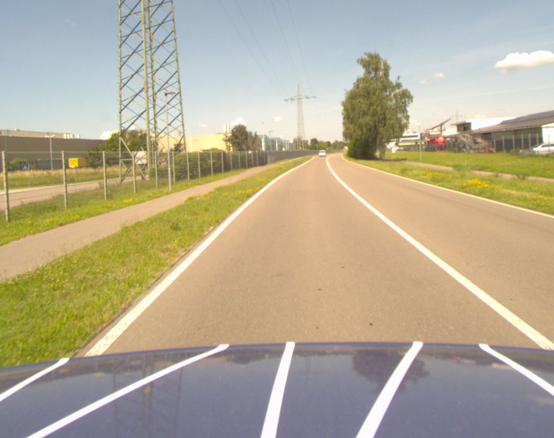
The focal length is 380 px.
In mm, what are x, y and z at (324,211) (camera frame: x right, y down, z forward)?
(1320, -232, 10462)

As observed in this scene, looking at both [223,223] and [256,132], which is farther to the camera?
[256,132]

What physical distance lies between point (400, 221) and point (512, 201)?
407 cm

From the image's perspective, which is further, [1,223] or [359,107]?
[359,107]

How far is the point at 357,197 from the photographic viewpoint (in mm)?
13178

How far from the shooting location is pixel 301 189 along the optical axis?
16585mm

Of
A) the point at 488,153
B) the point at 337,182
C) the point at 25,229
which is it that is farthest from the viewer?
the point at 488,153

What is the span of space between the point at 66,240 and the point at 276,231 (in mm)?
4788

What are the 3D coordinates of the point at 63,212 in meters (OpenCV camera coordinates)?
(-7.28, -0.27, 13.32)

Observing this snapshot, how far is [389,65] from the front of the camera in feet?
162

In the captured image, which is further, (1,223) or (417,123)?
(417,123)

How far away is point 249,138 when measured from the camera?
45226 millimetres

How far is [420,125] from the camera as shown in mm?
49525

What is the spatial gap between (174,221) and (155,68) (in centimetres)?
2759

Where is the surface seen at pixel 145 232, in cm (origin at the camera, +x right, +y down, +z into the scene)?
(-290, 27, 864)

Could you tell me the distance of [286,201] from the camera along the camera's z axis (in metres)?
12.9

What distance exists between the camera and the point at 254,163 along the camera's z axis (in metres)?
42.5

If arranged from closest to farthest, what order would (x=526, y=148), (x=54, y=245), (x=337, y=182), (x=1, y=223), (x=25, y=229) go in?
(x=54, y=245)
(x=25, y=229)
(x=1, y=223)
(x=337, y=182)
(x=526, y=148)

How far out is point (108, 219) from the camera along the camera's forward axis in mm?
11750

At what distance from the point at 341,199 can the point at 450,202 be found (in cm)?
340

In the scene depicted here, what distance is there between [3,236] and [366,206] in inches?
375

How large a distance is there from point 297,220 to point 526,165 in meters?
30.7

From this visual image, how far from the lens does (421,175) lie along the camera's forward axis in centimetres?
2010
